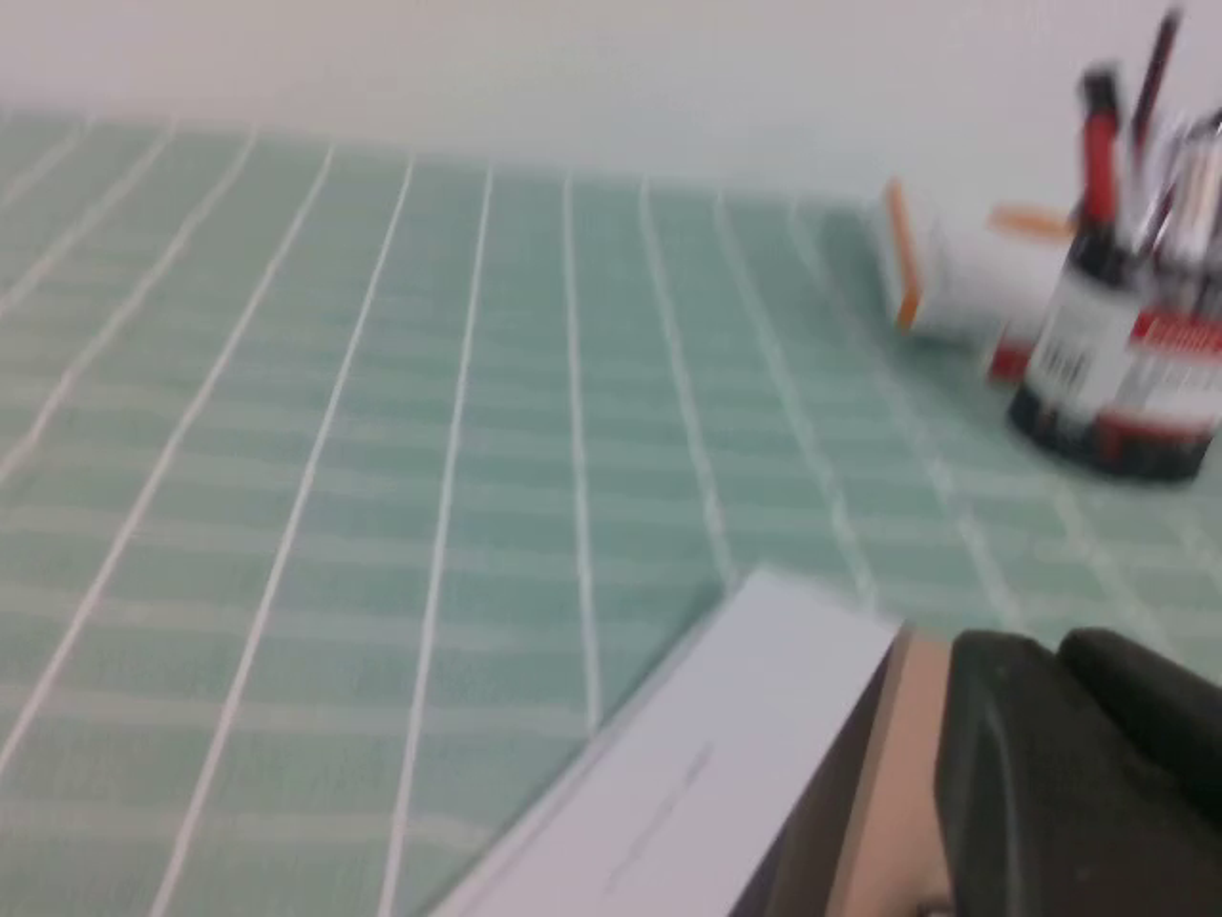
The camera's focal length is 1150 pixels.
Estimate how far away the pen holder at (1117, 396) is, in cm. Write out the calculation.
Physical size ~ 8.1 cm
Edges: (1094, 468), (1166, 283)
Size in pixels = sqrt((1166 - 1094)**2 + (468 - 283)**2) = 199 px
Distance from the camera = focal length * physical size / size in pixels = 1150 * 8.1 / 199 = 46.8 cm
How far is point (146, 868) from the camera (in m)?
0.264
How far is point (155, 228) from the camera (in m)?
0.586
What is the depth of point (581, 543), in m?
0.398
